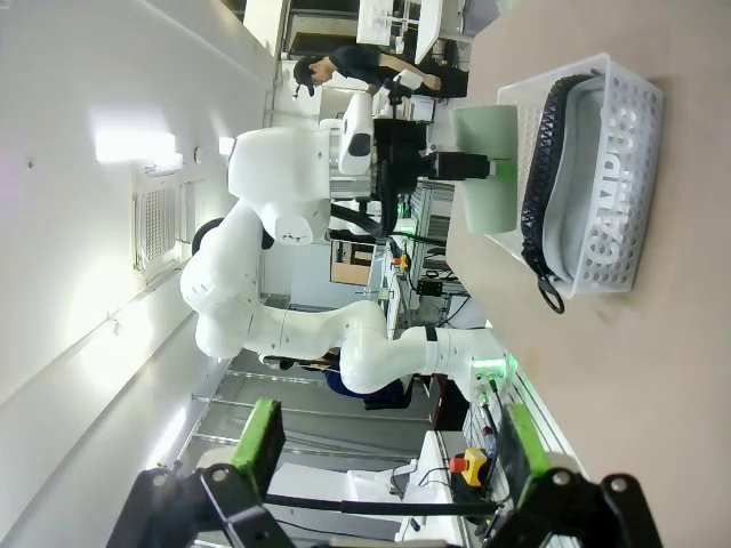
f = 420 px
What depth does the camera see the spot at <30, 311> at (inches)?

The spot at <30, 311> is at a depth of 90.7 in.

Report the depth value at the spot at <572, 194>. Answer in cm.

The distance between the lens and the spot at <572, 194> is 33.8 cm.

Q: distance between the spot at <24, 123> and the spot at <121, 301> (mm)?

The straight-line distance between the spot at <24, 123> and the spot at <121, 301> is 1899 mm.

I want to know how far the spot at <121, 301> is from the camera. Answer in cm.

In camera coordinates, the spot at <121, 301> has a depth of 343.5 cm.

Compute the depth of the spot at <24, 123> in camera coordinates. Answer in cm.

The range from the camera to the spot at <24, 123> is 200.0 cm.

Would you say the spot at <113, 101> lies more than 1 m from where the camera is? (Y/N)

Y

